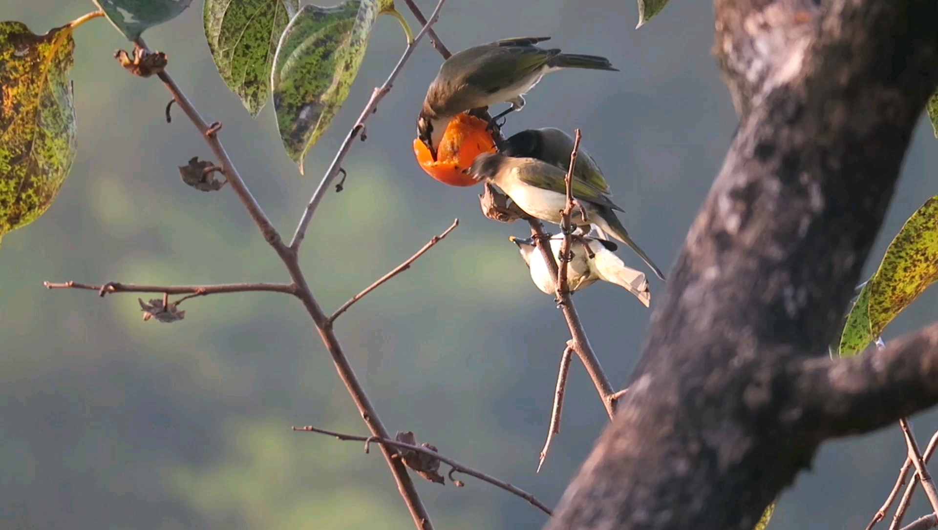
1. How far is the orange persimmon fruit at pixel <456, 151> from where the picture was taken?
Maybe 1070 millimeters.
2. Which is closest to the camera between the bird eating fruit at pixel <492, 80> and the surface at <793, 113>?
The surface at <793, 113> sits closer.
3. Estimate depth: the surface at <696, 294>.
It's about 647 millimeters away.
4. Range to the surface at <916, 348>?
The depth is 609 millimeters.
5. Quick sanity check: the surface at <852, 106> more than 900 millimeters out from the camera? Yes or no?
No.
